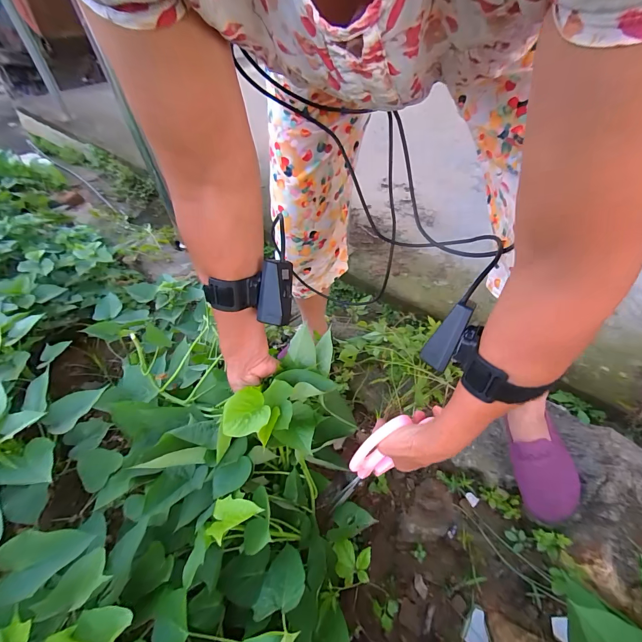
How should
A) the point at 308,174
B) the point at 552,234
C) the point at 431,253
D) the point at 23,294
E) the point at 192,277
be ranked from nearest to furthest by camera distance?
the point at 552,234
the point at 308,174
the point at 23,294
the point at 192,277
the point at 431,253

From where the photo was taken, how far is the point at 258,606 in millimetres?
346

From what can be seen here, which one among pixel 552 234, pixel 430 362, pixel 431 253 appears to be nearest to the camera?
pixel 552 234

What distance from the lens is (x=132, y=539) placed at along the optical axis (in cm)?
40.9

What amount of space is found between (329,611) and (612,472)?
1.538 feet

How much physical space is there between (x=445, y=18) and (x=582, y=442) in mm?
640

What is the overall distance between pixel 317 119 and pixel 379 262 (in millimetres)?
1663

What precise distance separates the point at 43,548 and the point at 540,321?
0.508 metres

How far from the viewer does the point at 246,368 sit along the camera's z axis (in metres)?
0.427

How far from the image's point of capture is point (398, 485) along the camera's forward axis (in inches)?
23.51

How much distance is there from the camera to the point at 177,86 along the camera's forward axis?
24.0cm

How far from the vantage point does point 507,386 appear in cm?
25.9

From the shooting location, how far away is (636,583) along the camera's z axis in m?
0.394

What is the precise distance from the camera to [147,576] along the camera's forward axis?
398 millimetres

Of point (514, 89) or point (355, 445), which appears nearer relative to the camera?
point (514, 89)

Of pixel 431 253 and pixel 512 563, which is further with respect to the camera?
pixel 431 253

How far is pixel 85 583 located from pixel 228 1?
20.06 inches

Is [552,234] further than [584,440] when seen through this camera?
No

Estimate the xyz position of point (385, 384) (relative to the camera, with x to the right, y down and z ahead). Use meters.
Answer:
(0.149, 0.143, 0.732)

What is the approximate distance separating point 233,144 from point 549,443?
60.1cm

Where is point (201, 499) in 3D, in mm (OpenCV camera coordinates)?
(-158, 243, 464)

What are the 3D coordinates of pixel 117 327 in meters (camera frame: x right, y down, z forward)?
(-0.403, 0.015, 0.710)

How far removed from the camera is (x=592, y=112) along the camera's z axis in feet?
0.485
